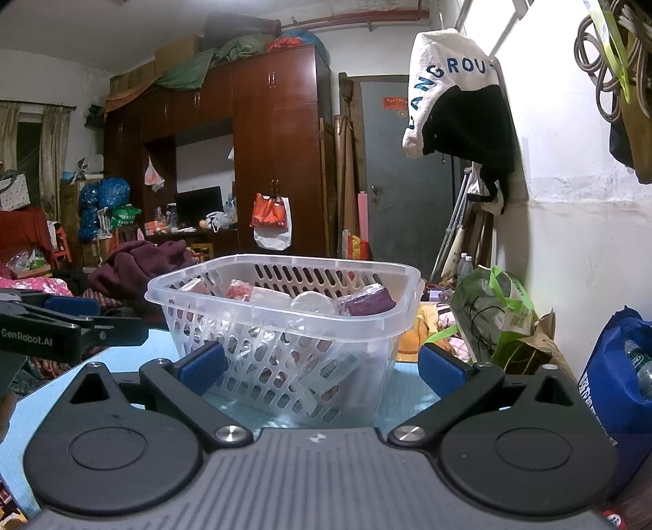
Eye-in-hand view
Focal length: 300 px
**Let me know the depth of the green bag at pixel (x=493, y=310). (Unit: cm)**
Approx. 86.0 cm.

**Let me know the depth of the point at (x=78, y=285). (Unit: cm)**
Approx. 129.6 cm.

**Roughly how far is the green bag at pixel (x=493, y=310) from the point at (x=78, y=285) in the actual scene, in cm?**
Approx. 196.8 cm.

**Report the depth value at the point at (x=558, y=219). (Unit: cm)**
Approx. 70.8 cm.

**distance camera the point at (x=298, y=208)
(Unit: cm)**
Approx. 240.5 cm.

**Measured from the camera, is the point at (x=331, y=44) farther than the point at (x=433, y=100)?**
Yes.

